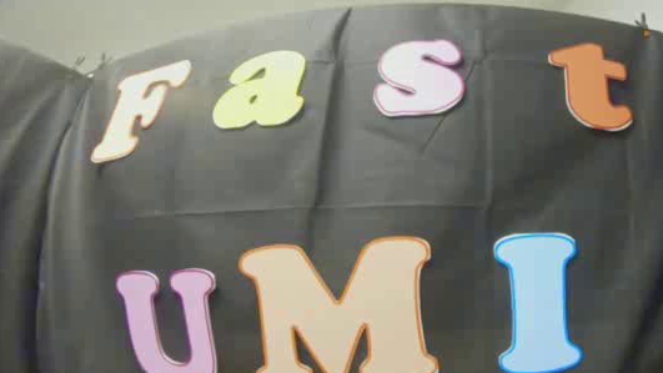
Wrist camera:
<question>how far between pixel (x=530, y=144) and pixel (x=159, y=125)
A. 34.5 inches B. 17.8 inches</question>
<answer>A</answer>
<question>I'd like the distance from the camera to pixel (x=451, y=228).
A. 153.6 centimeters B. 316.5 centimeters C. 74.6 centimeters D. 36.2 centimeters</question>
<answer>C</answer>
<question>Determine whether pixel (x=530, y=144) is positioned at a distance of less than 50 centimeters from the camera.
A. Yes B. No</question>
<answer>B</answer>
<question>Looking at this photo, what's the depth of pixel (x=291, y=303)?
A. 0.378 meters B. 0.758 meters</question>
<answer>B</answer>
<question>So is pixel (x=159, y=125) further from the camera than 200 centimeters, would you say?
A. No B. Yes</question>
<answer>A</answer>
